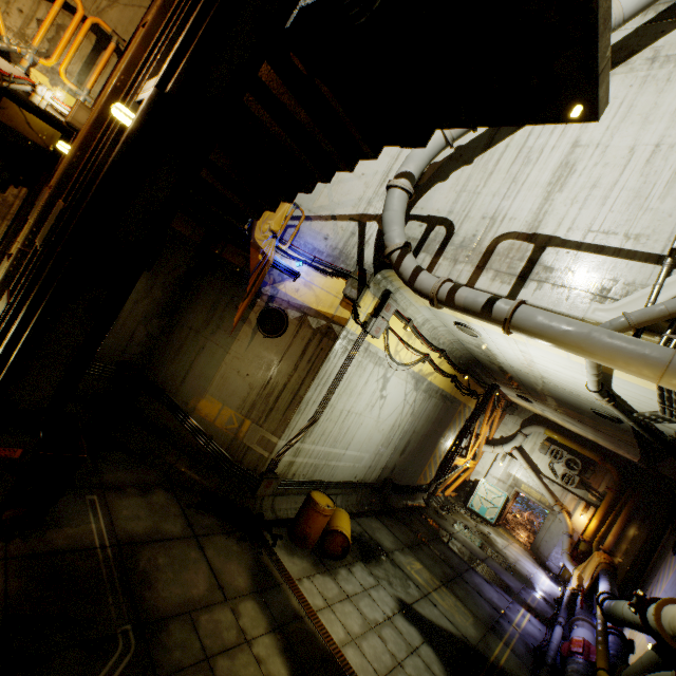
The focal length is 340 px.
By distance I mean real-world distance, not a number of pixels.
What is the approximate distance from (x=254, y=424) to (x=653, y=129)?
999 centimetres

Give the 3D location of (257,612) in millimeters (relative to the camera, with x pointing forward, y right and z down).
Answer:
(6105, -1460, 4951)

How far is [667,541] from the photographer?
1305 centimetres

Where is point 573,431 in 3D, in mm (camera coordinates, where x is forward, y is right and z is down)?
(19594, 13624, 5419)

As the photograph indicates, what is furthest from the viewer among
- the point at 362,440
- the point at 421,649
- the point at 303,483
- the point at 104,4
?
the point at 362,440

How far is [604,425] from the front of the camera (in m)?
12.5

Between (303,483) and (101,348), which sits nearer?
(101,348)

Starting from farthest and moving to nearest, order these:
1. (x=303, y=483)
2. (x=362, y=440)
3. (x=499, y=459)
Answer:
(x=499, y=459), (x=362, y=440), (x=303, y=483)

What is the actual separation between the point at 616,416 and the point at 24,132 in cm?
1589

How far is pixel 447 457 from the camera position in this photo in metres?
17.2

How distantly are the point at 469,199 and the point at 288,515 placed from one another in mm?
9383

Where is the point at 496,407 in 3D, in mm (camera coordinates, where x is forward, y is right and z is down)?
(19844, 9333, 4062)

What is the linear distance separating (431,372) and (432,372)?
0.08m

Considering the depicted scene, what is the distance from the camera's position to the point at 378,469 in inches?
505

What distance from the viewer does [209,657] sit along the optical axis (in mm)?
4977

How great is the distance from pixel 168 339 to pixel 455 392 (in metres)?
11.7

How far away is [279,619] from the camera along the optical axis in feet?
20.4

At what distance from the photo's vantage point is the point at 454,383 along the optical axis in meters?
14.6

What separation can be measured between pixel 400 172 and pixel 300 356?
4.88 meters

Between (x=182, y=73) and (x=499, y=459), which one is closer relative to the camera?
(x=182, y=73)

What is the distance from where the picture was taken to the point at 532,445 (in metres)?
20.6

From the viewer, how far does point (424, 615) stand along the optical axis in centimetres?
860

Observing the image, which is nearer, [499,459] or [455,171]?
[455,171]
